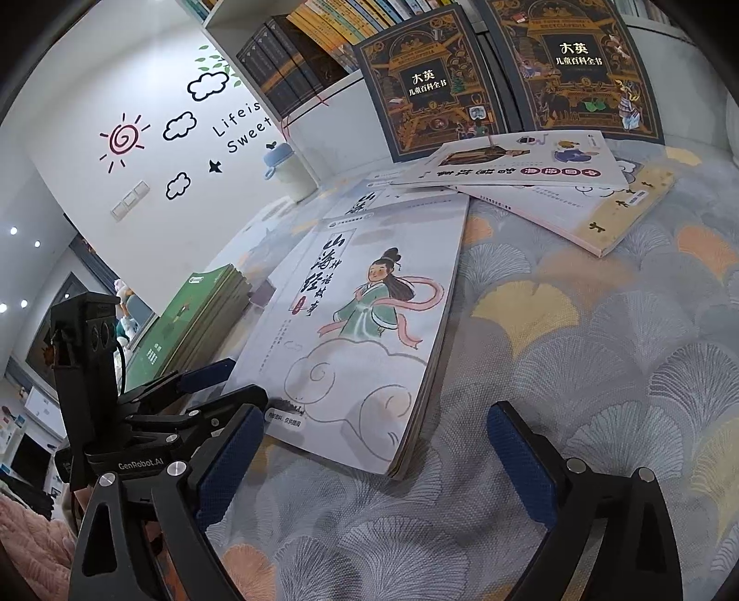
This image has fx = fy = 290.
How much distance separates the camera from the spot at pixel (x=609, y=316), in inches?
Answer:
4.0in
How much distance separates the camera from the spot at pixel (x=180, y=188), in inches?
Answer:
47.5in
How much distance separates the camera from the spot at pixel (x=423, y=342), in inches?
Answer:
5.7in
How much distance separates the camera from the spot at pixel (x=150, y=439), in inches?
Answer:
4.2in
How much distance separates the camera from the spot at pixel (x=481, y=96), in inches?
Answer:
10.4in
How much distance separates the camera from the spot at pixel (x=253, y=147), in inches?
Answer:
58.7in
